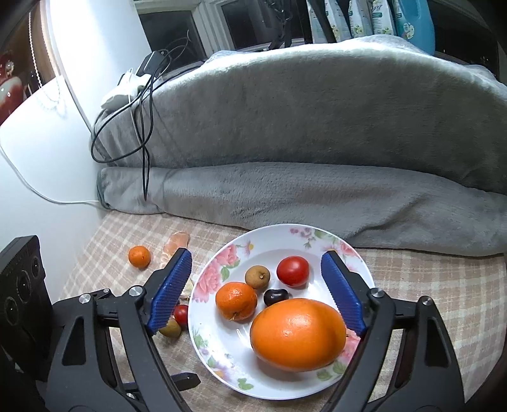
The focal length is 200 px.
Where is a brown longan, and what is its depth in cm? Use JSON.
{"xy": [257, 276], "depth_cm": 18.2}
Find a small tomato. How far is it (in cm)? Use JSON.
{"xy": [181, 314], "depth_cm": 17.6}
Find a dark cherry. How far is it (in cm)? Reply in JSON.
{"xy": [276, 296], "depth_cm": 16.6}
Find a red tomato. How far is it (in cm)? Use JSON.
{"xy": [292, 271], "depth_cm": 17.3}
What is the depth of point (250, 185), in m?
0.230
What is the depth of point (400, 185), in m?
0.158
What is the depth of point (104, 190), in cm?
37.6
